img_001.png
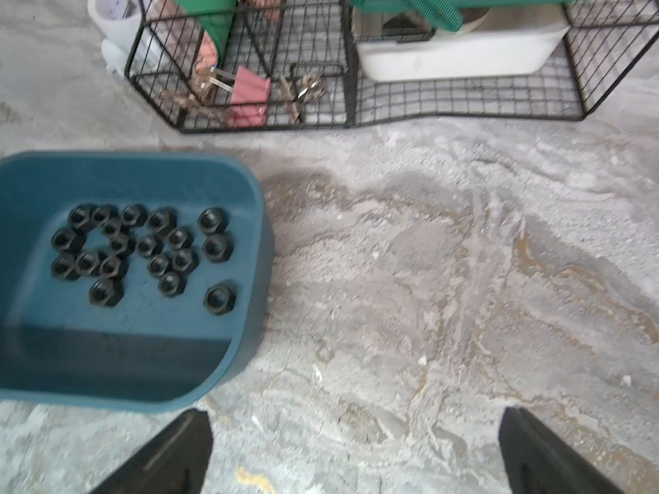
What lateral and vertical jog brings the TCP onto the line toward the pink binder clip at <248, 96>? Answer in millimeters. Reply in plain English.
To line the gripper up with the pink binder clip at <248, 96>, it should move 113 millimeters left and 68 millimeters up.
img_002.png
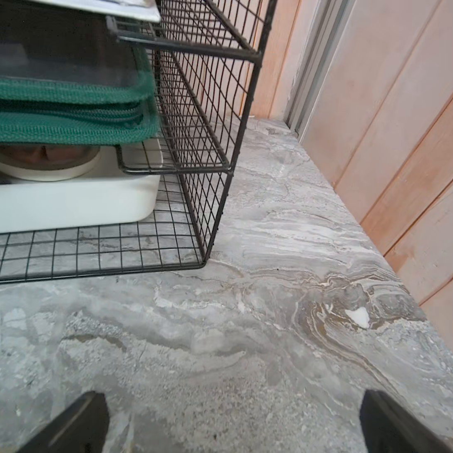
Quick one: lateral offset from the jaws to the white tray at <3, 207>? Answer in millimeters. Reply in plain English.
To line the gripper up with the white tray at <3, 207>, it needs to move 152 millimeters left.
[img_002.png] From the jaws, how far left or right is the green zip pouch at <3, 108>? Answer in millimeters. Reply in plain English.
The arm's lateral step to align the jaws with the green zip pouch at <3, 108> is 115 millimeters left.
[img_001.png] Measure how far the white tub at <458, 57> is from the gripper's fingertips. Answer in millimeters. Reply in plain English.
The white tub at <458, 57> lies roughly 293 millimeters from the fingertips.
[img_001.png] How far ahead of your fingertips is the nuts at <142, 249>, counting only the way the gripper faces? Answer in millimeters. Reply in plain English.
Only counting the approach direction, the nuts at <142, 249> is forward of the fingertip plane by 190 millimeters.
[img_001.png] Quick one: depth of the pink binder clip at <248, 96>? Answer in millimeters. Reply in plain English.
The estimated depth of the pink binder clip at <248, 96> from the camera is 318 millimeters.
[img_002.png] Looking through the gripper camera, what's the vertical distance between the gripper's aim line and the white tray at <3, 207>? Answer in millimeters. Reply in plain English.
Aligning the fingers with the white tray at <3, 207>, as seen in the wrist camera, takes a vertical move of 28 millimeters up.
